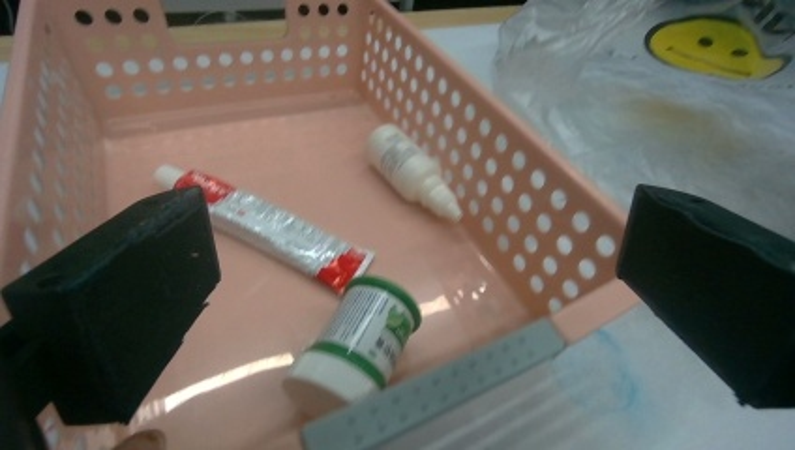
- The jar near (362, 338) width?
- 3.2 cm
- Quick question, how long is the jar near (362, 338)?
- 6.3 cm
